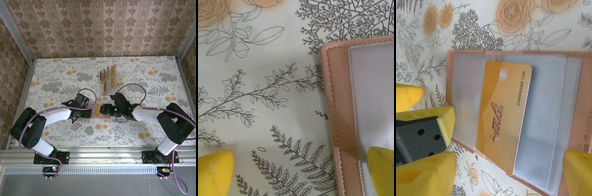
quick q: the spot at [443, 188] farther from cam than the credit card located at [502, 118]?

No.

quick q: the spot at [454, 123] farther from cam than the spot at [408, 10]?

No.

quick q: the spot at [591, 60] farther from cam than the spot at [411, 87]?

No.

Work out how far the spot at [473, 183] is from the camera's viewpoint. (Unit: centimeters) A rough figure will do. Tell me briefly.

Looks like 17 cm.

